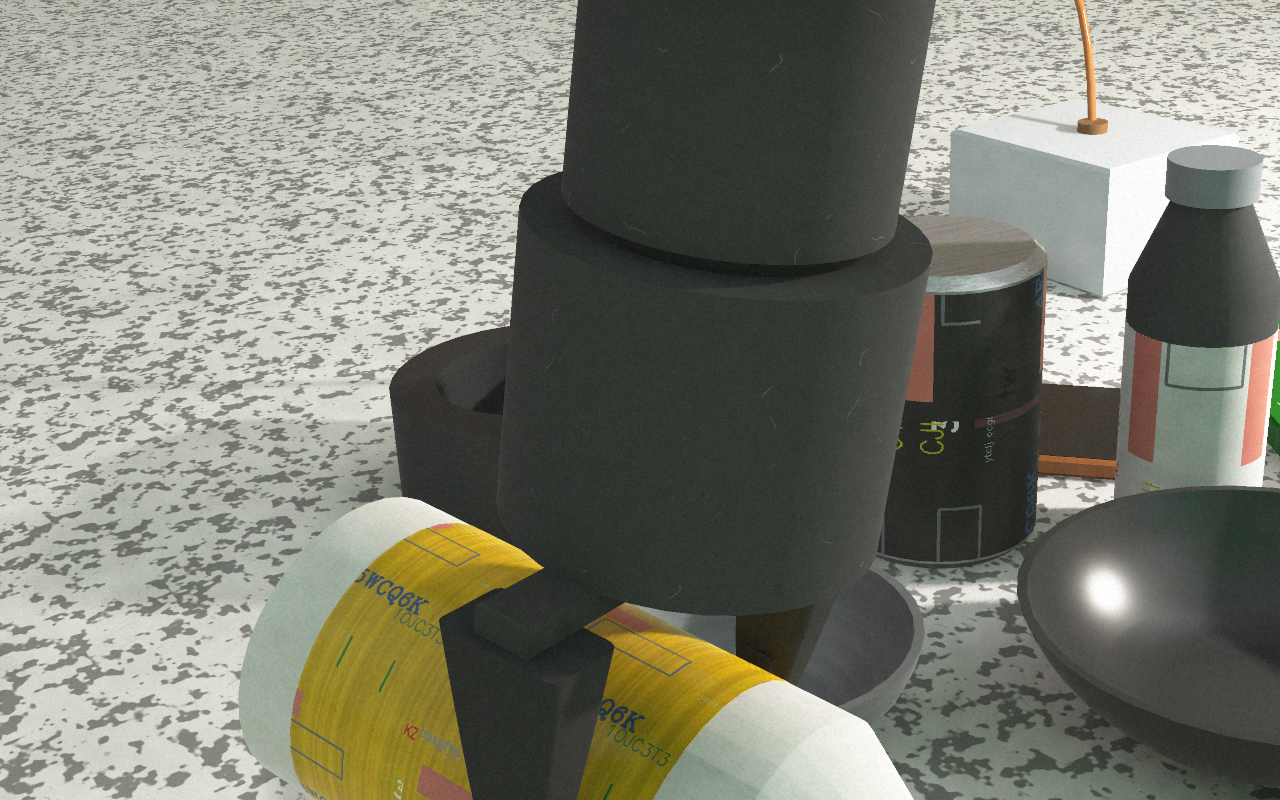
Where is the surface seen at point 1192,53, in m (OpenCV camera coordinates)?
(0.423, -0.265, 1.303)

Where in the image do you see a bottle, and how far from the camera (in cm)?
(1200, 332), 55.9 cm

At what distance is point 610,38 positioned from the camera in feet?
0.798

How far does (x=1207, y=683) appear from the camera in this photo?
20.65 inches

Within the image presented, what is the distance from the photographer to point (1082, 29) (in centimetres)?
88.6

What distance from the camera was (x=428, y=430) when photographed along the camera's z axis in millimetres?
627

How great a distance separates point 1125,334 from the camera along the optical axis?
1.926ft

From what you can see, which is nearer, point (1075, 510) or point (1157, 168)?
point (1075, 510)

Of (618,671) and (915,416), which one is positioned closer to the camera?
(618,671)

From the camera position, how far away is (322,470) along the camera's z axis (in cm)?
70.7

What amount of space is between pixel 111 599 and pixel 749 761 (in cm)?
39.3

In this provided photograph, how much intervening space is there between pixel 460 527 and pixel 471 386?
0.351 m

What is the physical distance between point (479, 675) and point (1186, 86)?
3.505 ft

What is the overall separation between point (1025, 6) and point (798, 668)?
1.266 m

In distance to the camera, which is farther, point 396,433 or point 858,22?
point 396,433

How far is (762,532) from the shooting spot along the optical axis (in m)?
0.259

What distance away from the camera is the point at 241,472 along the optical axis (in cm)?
71.0

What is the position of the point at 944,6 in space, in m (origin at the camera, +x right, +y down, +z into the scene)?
(0.271, -0.350, 1.518)
